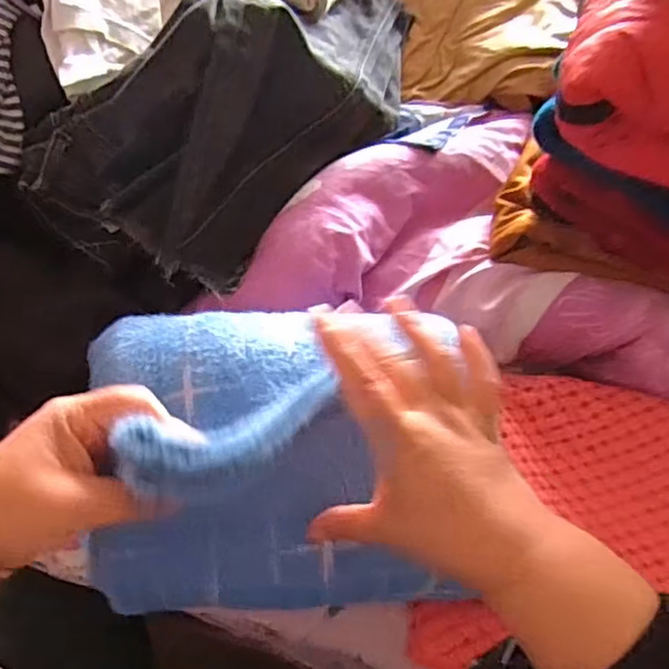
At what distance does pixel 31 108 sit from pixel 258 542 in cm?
39.4

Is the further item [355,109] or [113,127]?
[355,109]

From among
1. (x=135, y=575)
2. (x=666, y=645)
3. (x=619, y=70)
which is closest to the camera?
(x=666, y=645)

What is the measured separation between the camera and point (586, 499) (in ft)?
1.48

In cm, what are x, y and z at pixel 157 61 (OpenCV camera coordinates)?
(-13.5, -20.2, 47.9)

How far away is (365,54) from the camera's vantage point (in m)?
0.61

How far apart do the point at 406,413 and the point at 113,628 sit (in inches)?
14.41

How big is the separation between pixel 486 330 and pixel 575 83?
18.0 centimetres

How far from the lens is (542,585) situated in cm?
27.2

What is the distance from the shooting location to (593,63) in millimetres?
389

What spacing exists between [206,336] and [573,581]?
0.26m

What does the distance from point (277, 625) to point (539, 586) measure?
21.7 cm

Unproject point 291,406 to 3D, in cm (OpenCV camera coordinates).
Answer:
(-2.3, 3.8, 32.0)

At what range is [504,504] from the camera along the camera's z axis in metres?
0.29

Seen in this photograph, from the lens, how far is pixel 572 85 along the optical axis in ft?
1.30

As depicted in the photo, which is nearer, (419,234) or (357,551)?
(357,551)

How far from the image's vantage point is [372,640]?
41.6cm

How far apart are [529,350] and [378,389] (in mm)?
253

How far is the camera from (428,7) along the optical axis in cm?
72.7

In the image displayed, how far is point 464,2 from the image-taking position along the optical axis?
2.380 ft

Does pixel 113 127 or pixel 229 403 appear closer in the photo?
pixel 229 403

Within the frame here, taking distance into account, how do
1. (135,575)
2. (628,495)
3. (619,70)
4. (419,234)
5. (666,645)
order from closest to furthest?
1. (666,645)
2. (135,575)
3. (619,70)
4. (628,495)
5. (419,234)

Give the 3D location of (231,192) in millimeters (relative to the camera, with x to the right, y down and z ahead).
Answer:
(-88, -116, 530)
